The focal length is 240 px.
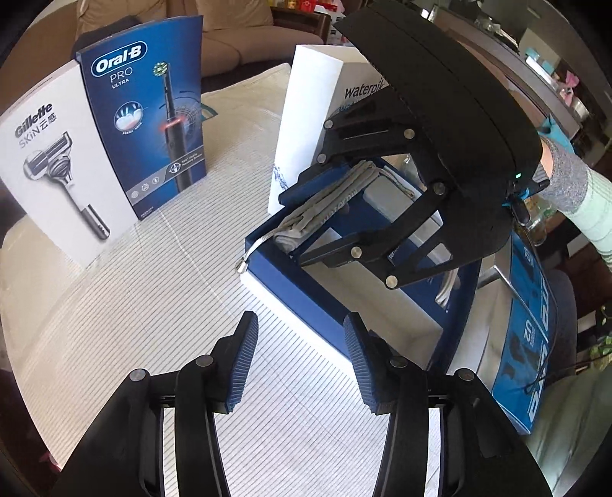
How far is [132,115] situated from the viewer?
5.64 inches

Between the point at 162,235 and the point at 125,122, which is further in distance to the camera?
the point at 162,235

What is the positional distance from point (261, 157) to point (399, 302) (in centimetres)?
27.8

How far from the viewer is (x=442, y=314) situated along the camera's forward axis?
0.190m

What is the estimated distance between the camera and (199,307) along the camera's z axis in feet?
0.717

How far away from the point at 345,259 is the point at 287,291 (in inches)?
2.13

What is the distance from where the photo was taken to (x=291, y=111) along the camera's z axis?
0.539ft

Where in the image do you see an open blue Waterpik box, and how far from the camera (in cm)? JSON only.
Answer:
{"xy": [306, 302], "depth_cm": 16.5}

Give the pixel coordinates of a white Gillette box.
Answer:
[50,164]

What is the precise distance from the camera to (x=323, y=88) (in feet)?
0.436

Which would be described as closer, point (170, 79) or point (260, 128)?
point (170, 79)

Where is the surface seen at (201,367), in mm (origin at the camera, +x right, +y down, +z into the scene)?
(-35, 41, 71)

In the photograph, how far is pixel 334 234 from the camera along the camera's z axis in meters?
0.204

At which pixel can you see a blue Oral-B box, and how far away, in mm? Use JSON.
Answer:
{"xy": [153, 115], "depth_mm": 163}

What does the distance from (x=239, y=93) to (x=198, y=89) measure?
0.310 m

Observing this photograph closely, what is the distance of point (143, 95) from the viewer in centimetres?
13.7

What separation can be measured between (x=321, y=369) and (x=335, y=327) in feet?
0.275

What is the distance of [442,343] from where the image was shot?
6.90 inches

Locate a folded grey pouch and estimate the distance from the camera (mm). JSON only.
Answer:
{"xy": [325, 199], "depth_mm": 190}

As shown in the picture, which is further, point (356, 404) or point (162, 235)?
point (162, 235)

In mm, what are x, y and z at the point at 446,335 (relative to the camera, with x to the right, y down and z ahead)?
(136, 77, 179)
